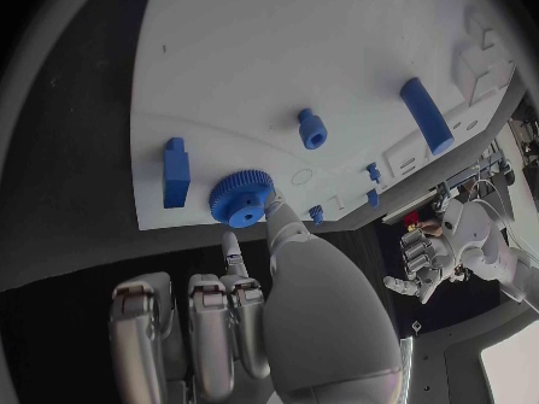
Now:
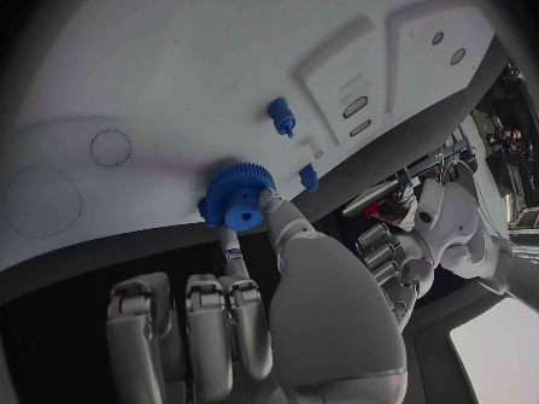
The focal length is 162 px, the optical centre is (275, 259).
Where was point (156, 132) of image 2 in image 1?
[323, 173]
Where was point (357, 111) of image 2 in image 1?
[408, 164]
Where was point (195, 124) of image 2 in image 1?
[338, 172]
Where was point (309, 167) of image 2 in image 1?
[374, 190]
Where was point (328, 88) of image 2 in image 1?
[396, 159]
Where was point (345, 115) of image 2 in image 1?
[401, 166]
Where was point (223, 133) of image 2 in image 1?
[345, 176]
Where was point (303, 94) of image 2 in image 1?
[383, 160]
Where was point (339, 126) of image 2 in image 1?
[397, 171]
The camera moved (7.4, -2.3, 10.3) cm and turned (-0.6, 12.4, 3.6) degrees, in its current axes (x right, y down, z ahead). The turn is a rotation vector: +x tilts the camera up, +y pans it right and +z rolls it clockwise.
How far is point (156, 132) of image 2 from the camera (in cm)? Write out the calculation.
In image 1: (323, 173)
Lens distortion: too large to triangulate
Estimated depth: about 6.1 cm
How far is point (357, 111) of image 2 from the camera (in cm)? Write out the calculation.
In image 1: (408, 164)
Lens distortion: too large to triangulate
Estimated depth: about 10.6 cm
